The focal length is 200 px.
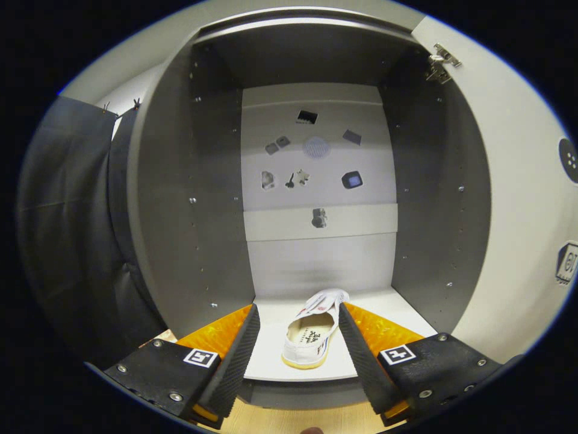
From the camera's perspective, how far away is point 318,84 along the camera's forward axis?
0.394 meters

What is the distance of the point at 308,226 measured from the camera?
42.5cm

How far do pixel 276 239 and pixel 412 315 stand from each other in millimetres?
347

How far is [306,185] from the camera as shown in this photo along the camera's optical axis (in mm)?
419

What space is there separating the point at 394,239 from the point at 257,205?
0.327 m

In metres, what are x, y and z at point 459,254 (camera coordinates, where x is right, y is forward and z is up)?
(0.232, 0.190, -0.057)

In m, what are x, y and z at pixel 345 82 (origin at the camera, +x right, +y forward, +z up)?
(0.137, 0.379, 0.400)

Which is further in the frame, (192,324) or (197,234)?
(197,234)

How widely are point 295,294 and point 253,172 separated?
1.123 feet

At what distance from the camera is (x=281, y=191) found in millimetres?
423

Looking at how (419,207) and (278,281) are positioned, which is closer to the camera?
(419,207)

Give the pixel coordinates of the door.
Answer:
(517, 211)

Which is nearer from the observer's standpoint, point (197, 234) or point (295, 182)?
point (197, 234)

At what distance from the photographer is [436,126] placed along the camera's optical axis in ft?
0.673

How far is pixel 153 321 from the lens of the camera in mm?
668

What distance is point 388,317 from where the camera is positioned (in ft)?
0.995

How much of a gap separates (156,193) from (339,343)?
347mm

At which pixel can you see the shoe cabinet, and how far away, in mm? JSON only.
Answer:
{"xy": [192, 211], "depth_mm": 217}

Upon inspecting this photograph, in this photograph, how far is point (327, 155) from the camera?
0.412 m
